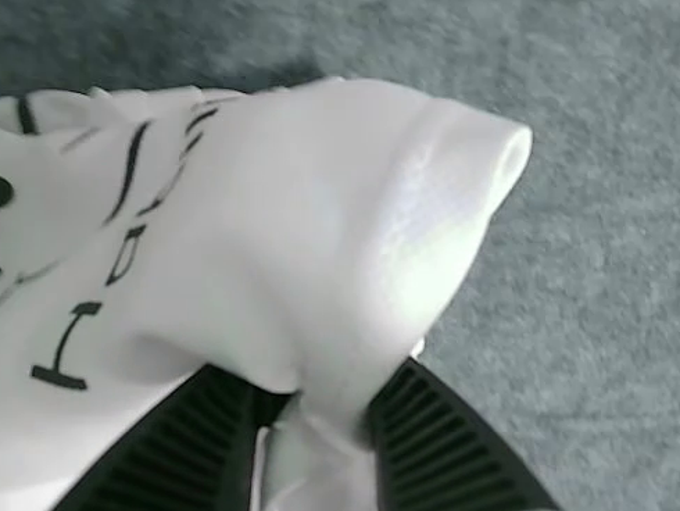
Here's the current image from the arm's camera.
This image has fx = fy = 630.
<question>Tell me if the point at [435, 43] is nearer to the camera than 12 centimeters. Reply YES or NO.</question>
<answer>NO</answer>
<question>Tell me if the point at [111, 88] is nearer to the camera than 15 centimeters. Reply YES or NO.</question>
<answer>NO</answer>
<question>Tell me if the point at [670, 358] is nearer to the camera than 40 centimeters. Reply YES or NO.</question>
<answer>YES</answer>
